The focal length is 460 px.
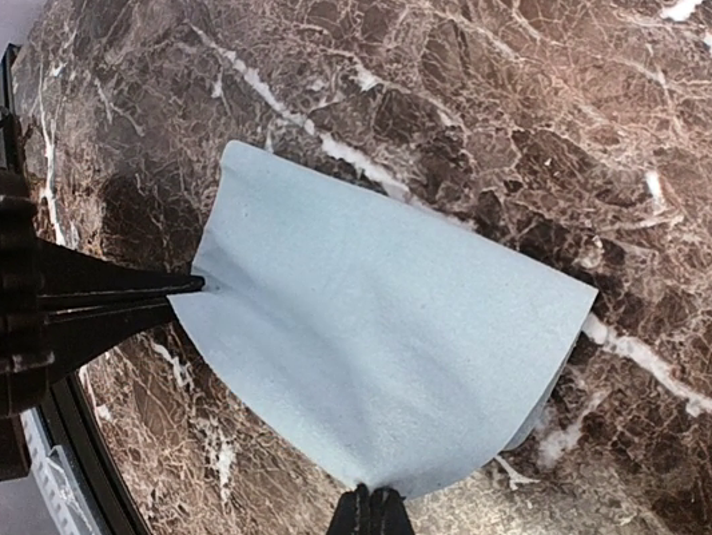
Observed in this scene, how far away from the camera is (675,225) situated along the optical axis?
0.320 feet

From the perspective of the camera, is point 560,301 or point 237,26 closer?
point 560,301

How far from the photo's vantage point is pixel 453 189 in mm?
127

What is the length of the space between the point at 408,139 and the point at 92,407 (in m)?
0.215

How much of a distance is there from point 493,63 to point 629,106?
42 mm

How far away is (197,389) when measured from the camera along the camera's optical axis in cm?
17.4

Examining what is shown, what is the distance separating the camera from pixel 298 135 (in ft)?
0.508

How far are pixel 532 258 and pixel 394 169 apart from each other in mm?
49

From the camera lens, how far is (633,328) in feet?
0.334

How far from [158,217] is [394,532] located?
167 mm

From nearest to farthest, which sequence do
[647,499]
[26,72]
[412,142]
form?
[647,499], [412,142], [26,72]

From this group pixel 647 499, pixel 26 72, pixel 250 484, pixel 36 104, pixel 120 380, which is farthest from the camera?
pixel 26 72

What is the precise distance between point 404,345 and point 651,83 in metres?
0.101

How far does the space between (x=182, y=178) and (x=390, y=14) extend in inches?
4.23

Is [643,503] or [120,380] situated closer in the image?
[643,503]

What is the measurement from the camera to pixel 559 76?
0.113 meters

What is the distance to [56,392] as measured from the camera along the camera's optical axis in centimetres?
24.2

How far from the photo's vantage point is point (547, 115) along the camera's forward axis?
0.377 feet

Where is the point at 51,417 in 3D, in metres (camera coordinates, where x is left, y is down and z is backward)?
(0.203, 0.098, -0.247)

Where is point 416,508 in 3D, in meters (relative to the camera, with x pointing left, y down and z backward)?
(-0.018, 0.075, -0.128)

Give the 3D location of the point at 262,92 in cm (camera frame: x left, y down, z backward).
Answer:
(3.6, -6.7, -16.4)

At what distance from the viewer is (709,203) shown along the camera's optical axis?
0.304ft

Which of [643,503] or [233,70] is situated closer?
[643,503]
